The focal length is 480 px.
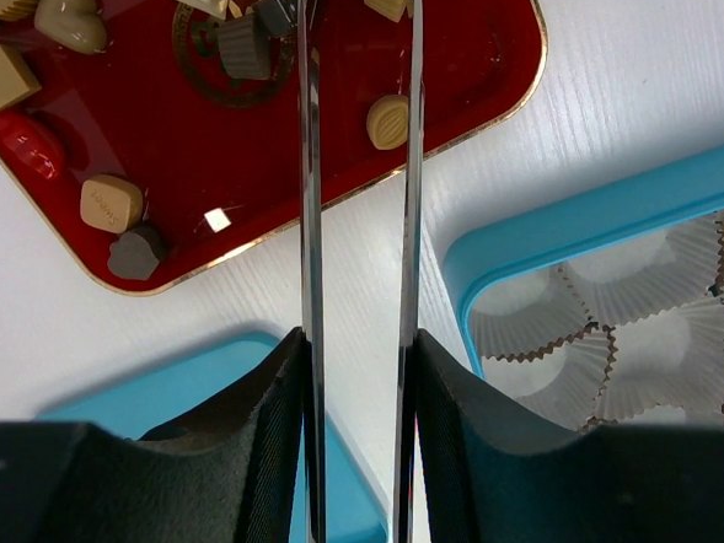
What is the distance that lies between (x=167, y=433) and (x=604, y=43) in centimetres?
23.1

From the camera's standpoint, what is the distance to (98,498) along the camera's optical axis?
3.8cm

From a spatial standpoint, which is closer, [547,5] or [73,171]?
[547,5]

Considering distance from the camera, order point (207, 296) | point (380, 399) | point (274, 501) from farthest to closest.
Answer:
point (380, 399) → point (207, 296) → point (274, 501)

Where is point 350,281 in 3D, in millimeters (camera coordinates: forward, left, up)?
(260, 6, -6)

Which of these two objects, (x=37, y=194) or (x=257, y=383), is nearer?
(x=257, y=383)

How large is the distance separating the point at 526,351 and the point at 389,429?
0.106 meters

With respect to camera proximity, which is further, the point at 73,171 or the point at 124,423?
the point at 124,423

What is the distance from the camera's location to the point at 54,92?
0.227 m

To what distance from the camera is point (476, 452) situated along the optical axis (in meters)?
0.067

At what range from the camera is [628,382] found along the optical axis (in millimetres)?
260

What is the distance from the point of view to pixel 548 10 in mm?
208

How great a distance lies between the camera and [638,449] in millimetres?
34

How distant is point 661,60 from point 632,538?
0.789 ft

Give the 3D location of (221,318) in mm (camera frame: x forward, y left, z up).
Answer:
(271, 78, -27)

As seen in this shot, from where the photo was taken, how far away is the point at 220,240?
0.244m

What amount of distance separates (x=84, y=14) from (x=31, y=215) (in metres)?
0.106

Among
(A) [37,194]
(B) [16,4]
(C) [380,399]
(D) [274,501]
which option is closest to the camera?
(D) [274,501]

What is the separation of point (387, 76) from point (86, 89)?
0.140m

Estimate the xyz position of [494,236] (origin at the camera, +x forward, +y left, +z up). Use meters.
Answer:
(0.229, -0.063, 0.017)

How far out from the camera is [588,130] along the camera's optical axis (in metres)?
0.226

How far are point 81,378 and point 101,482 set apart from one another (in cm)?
29.5

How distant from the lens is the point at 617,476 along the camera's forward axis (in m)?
0.036
